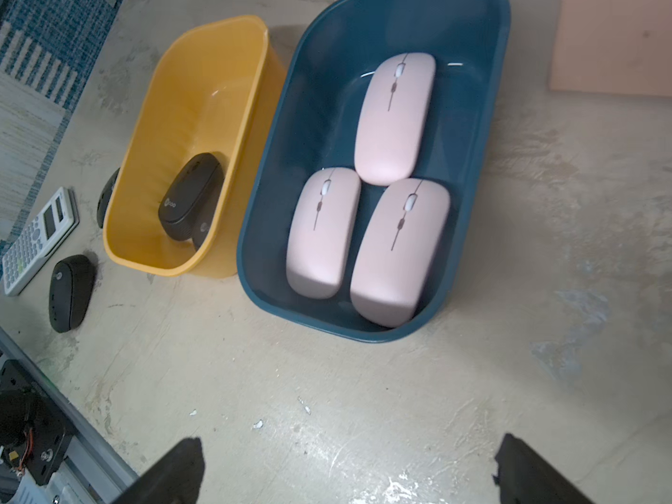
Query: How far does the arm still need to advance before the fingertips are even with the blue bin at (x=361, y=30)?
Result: Close to 27.2 centimetres.
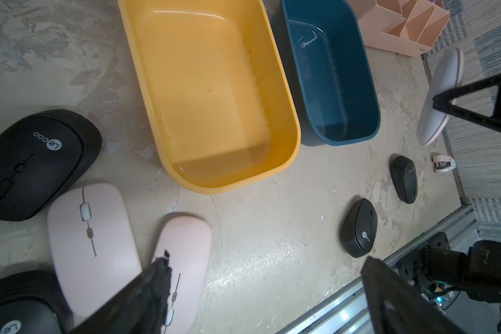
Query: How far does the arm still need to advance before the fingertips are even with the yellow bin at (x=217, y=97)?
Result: Close to 21.7 centimetres.
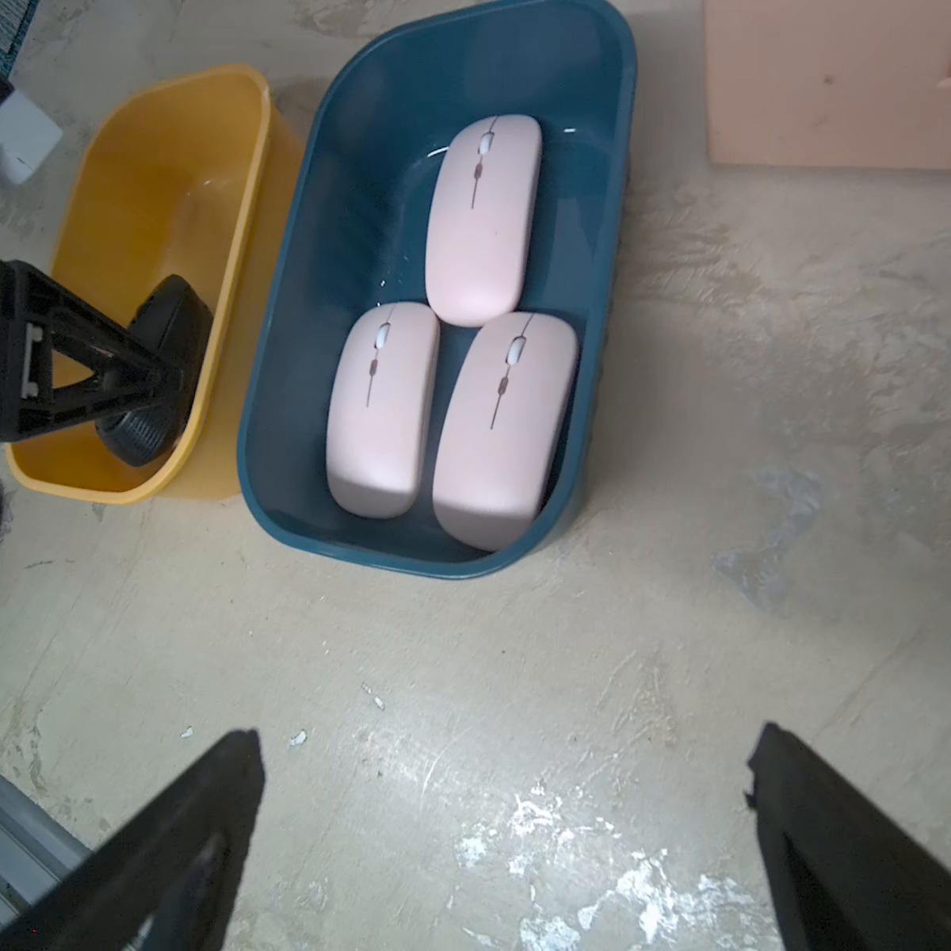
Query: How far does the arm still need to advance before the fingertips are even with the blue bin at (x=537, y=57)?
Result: Close to 25.8 centimetres.
